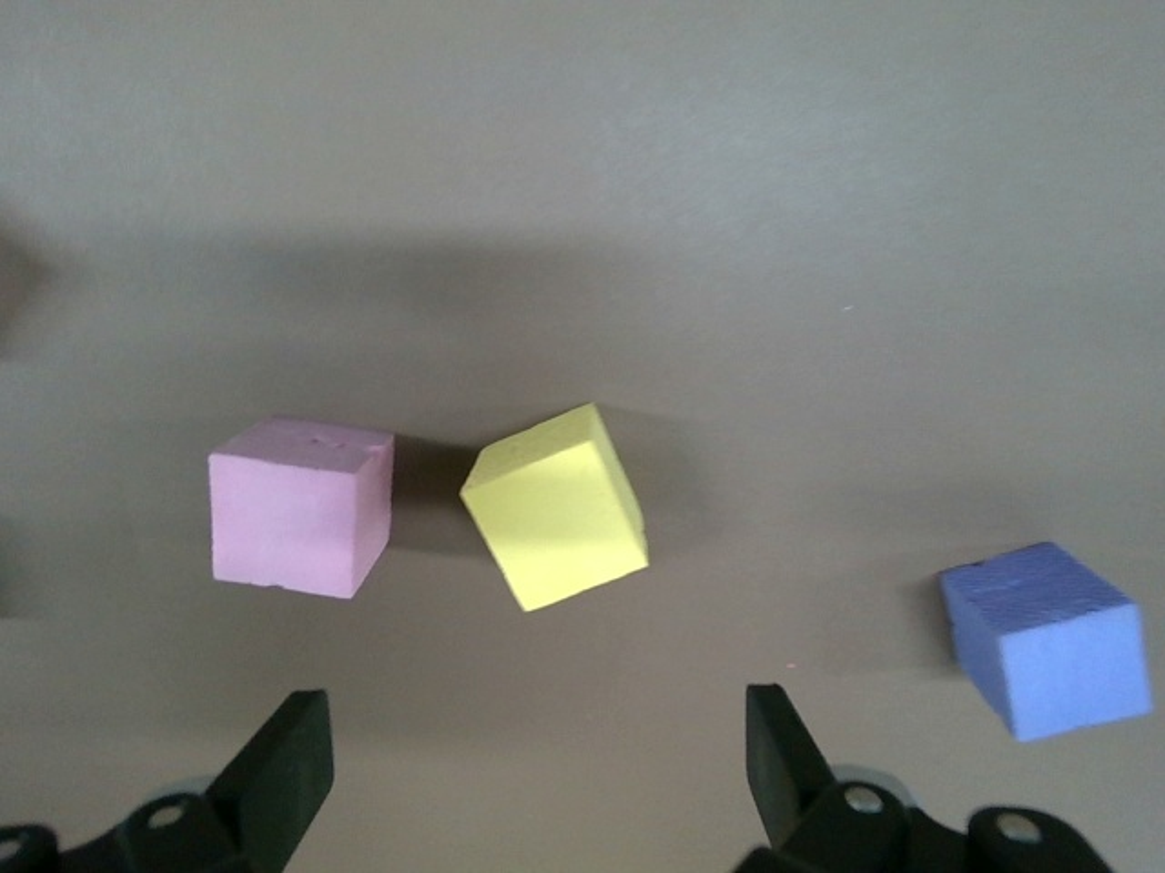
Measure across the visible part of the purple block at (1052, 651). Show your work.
Actual span ≈ 8.3 cm
Opposite edges: (1027, 548), (1071, 730)
Apparent span = √((1071 - 1027)² + (730 - 548)²) = 187 px
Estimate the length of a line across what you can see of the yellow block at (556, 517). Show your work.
Actual span ≈ 7.7 cm
Opposite edges: (520, 433), (587, 590)
Apparent span = √((587 - 520)² + (590 - 433)²) = 171 px
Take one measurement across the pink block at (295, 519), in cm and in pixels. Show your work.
Actual span ≈ 7.7 cm
Opposite edges: (287, 587), (308, 423)
Apparent span = √((308 - 287)² + (587 - 423)²) = 165 px
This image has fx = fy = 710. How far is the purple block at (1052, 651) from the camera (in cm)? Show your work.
Depth = focal length × actual span / apparent span = 710 × 8.3 / 187 = 31.5 cm
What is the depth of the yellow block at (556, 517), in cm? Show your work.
Depth = focal length × actual span / apparent span = 710 × 7.7 / 171 = 32.0 cm
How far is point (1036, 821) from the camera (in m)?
0.095
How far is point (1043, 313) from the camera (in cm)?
31.5
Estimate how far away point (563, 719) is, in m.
0.391
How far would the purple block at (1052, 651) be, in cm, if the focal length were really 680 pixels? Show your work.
Depth = focal length × actual span / apparent span = 680 × 8.3 / 187 = 30.2 cm
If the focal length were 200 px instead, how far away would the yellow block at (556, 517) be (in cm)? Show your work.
Depth = focal length × actual span / apparent span = 200 × 7.7 / 171 = 9.0 cm
